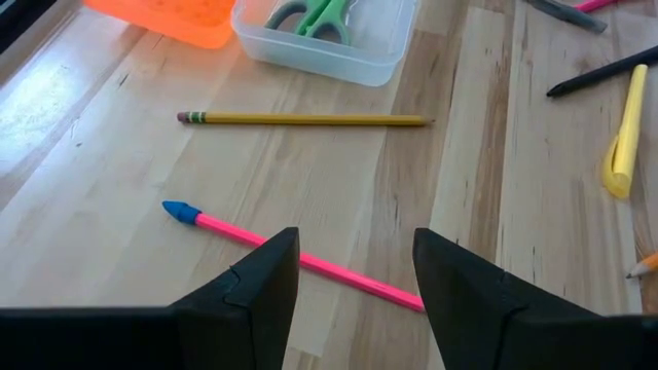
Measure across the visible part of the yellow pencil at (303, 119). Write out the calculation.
Real size: about 18.3 cm
Edge pixels: (178, 117), (425, 121)
Size in the image = sqrt((425 - 178)^2 + (121 - 117)^2) = 247 px
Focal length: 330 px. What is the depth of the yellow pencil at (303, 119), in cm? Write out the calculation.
Distance = focal length * real size / size in the image = 330 * 18.3 / 247 = 24.4 cm
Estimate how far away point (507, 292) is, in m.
0.07
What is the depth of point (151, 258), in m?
0.20
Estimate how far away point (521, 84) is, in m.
0.27
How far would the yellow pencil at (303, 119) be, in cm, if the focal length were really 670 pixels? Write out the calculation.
Distance = focal length * real size / size in the image = 670 * 18.3 / 247 = 49.6 cm
